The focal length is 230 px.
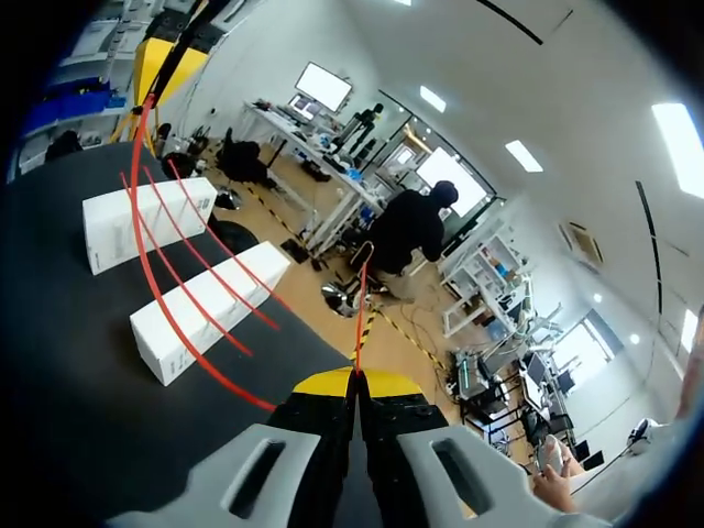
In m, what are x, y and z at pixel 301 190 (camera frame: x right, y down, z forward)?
(-0.752, -1.059, 2.939)

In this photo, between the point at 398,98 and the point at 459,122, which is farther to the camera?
the point at 398,98

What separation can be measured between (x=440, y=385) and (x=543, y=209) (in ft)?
12.177

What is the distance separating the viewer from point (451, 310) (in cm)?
311.4

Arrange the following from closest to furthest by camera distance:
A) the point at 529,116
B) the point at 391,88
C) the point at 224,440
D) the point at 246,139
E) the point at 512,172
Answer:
1. the point at 224,440
2. the point at 529,116
3. the point at 246,139
4. the point at 512,172
5. the point at 391,88

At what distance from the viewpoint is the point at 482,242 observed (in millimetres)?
3989

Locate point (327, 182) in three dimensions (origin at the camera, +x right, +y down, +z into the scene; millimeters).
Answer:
(-540, -1544, 3873)

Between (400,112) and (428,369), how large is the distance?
525.2 centimetres

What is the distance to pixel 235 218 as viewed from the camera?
5.599 feet

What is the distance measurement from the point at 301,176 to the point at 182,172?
2.215 metres

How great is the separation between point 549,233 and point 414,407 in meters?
5.197

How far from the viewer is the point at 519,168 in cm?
295.6

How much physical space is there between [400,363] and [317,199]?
2345 mm

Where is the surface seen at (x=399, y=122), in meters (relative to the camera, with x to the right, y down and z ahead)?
(0.980, -3.430, 4.579)

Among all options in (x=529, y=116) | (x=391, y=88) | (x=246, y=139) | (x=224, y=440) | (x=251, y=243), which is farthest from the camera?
(x=391, y=88)

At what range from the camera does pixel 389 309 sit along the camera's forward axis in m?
2.342

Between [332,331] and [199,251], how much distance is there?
1319 mm

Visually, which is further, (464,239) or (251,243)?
(464,239)

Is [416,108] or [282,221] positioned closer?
[282,221]

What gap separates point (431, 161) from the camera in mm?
1865

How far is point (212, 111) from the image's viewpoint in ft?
6.111

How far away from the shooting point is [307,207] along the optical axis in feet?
7.459

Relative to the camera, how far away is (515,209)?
144.96 inches
